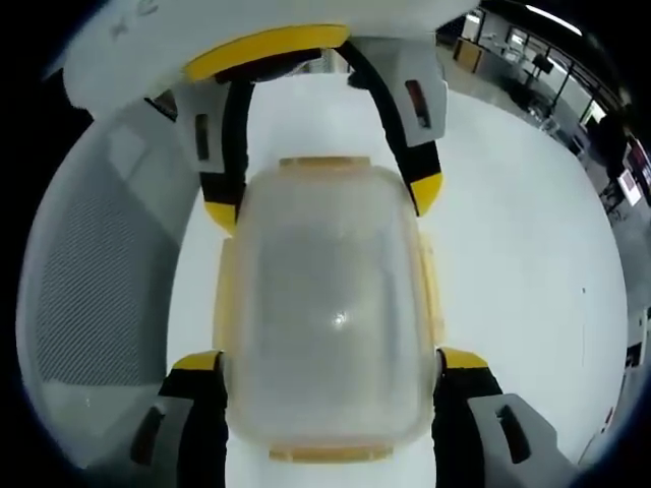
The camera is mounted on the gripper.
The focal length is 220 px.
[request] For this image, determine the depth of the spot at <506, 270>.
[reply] That's 18.0 centimeters.
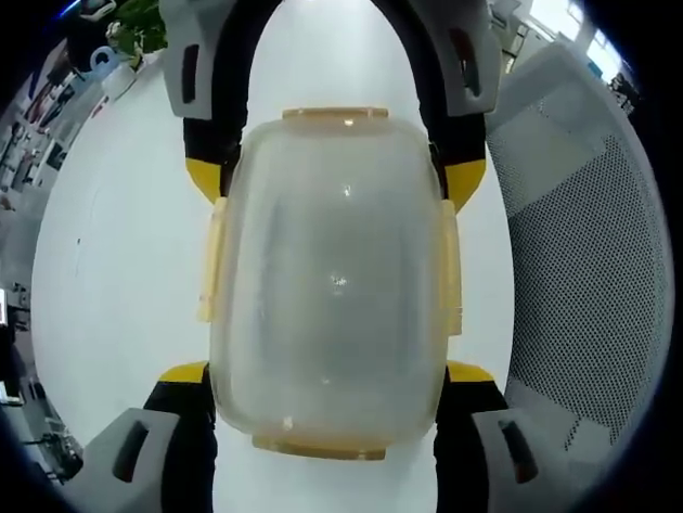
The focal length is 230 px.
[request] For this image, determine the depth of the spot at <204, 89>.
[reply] That's 6.0 centimeters.
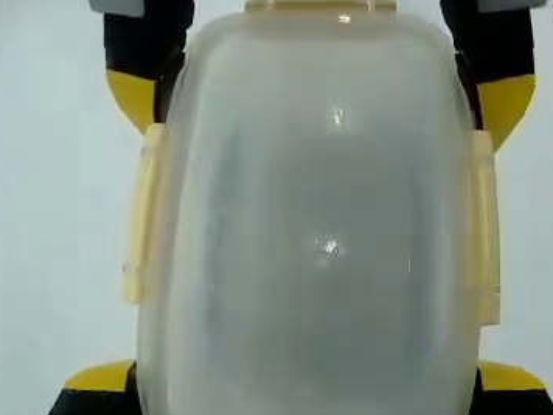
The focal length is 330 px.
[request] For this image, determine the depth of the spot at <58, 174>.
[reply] That's 21.0 centimeters.
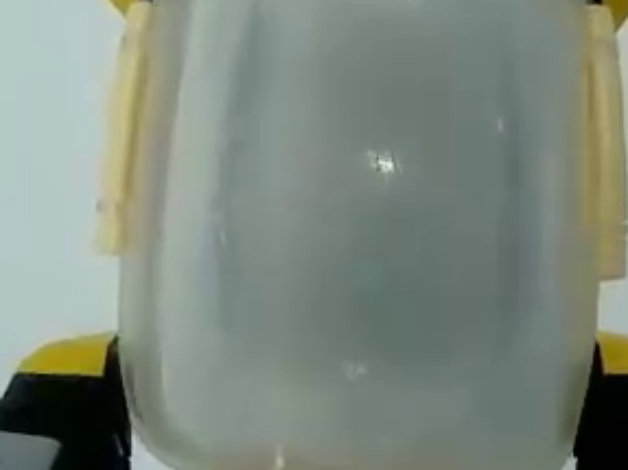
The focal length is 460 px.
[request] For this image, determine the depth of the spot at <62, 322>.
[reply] That's 19.2 centimeters.
